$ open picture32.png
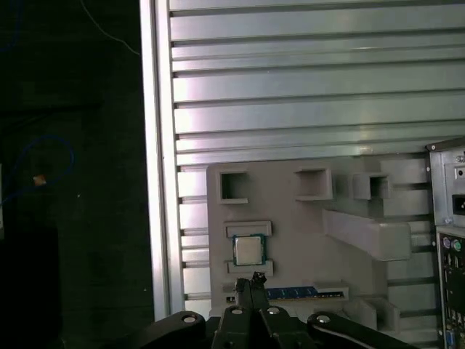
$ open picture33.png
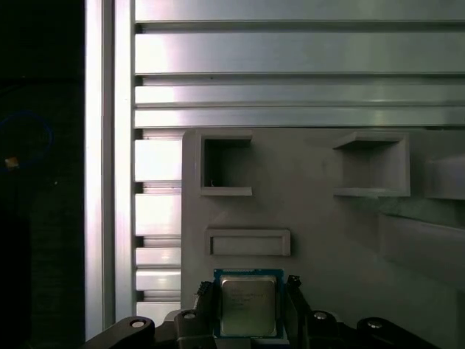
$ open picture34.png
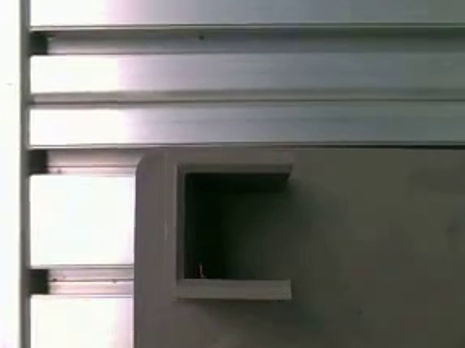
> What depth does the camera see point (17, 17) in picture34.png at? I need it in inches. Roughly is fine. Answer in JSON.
{"result_in": 9}
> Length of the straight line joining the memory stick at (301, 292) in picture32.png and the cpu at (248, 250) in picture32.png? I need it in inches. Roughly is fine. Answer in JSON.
{"result_in": 3}
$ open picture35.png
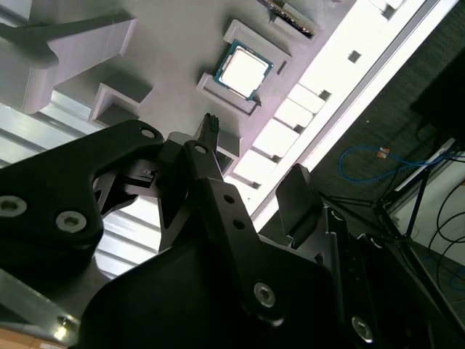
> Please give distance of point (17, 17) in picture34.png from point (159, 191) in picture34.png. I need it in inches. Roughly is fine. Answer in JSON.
{"result_in": 3}
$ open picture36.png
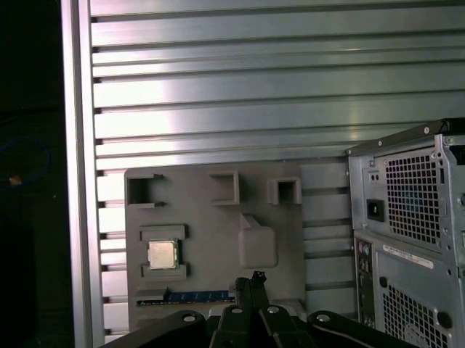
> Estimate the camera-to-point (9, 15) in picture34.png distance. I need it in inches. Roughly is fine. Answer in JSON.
{"result_in": 9}
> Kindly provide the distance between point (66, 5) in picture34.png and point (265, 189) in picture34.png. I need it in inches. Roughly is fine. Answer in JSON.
{"result_in": 4}
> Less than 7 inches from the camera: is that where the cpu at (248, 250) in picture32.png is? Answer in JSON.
{"result": false}
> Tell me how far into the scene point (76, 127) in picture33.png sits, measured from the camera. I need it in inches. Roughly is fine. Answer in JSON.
{"result_in": 42}
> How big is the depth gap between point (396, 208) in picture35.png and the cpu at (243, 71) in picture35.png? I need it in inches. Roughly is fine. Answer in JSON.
{"result_in": 40}
